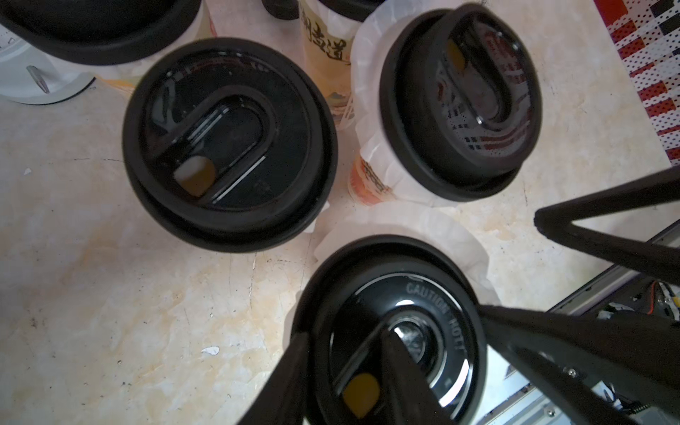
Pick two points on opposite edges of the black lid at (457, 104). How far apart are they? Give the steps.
Real span ≈ 7.8 cm
Edge pixels: (382, 118), (538, 89)
Apparent span = √((538 - 382)² + (118 - 89)²) = 159 px
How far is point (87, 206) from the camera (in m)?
0.242
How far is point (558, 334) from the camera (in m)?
0.074
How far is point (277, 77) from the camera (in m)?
0.098
